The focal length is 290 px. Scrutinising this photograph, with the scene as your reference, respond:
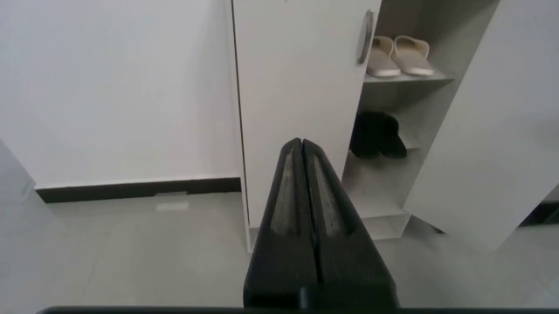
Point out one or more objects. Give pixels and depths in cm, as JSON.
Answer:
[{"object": "closed door", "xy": [297, 78], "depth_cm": 58.5}]

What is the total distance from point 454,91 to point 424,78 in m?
0.086

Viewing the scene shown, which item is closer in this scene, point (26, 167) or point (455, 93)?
point (455, 93)

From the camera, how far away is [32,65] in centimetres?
75.2

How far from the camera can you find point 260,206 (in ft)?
2.833

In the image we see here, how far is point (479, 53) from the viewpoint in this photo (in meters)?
0.617

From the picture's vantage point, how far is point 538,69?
57.5 centimetres

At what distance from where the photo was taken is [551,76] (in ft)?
1.868

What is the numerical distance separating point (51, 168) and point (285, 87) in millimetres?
884

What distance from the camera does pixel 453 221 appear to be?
827 millimetres

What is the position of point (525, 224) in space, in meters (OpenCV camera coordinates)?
(0.944, 0.249, 1.074)

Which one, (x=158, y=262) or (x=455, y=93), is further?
(x=158, y=262)

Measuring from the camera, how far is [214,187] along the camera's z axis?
3.565 feet

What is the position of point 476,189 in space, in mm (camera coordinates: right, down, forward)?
(528, 80, 752)

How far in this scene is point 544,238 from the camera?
103.7cm

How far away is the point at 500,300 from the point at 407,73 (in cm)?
76.7

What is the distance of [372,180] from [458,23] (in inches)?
20.70
